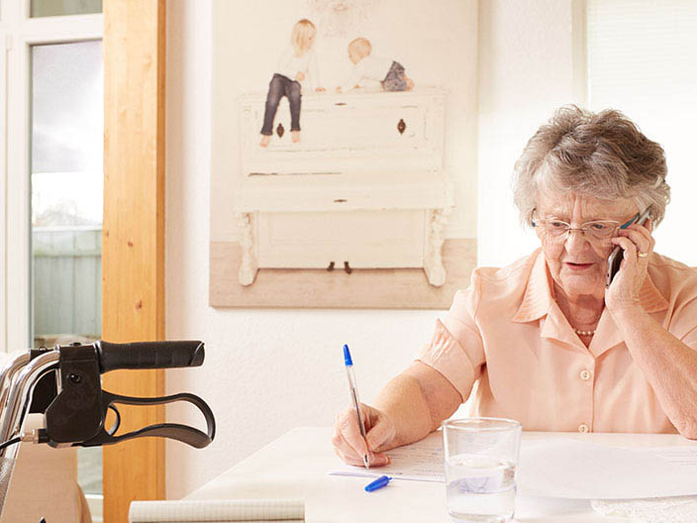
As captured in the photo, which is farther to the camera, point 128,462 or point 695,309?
point 128,462

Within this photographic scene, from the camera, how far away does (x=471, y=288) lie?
178cm

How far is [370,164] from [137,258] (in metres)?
0.88

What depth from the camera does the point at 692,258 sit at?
2727 millimetres

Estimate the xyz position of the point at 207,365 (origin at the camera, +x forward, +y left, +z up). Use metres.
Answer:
(2.87, 0.49, -0.36)

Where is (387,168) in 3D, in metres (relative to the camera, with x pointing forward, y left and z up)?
(2.73, -0.13, 0.31)

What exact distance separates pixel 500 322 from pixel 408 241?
1030 mm

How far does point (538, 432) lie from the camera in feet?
4.91

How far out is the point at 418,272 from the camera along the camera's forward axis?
8.91 feet

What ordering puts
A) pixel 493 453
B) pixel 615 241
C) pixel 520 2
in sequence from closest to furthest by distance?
pixel 493 453
pixel 615 241
pixel 520 2

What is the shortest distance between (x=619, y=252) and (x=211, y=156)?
1.63m

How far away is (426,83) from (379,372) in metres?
0.98

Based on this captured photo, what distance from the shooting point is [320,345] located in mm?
2793

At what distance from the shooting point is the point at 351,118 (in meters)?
2.75

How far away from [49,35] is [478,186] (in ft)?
5.70

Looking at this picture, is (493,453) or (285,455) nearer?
(493,453)

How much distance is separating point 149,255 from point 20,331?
750 millimetres

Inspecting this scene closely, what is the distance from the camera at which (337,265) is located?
2.77m

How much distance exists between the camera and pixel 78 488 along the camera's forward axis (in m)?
2.40

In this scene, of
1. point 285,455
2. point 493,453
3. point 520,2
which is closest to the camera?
point 493,453

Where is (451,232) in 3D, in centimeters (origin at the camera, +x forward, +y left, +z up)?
(269, -34, 10)

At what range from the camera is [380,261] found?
274 centimetres

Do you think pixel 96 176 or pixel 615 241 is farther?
pixel 96 176
